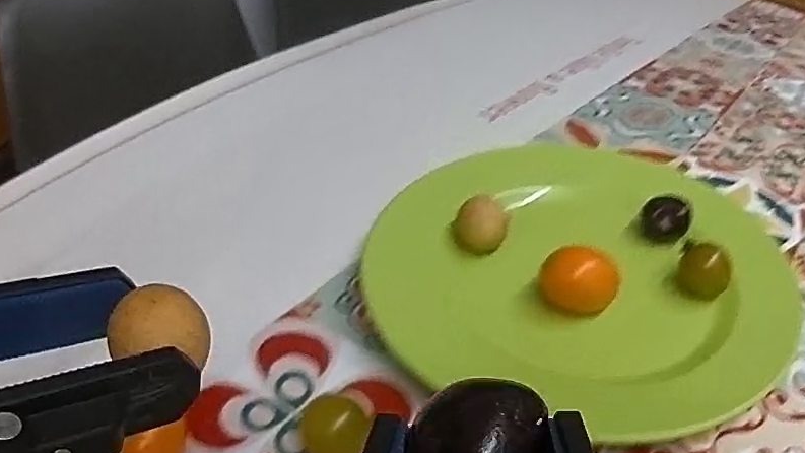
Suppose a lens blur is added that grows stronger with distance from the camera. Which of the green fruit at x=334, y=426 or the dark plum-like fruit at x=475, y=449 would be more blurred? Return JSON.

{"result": "the green fruit"}

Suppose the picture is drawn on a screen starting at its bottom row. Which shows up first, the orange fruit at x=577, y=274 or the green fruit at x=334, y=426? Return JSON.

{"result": "the green fruit"}

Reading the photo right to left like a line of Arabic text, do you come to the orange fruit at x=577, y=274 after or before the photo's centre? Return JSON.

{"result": "before"}

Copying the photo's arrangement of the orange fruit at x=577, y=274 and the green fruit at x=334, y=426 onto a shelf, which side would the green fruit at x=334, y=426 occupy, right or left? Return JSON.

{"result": "left"}

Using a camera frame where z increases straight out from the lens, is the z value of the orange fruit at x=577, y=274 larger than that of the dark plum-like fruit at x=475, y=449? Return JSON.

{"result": "yes"}

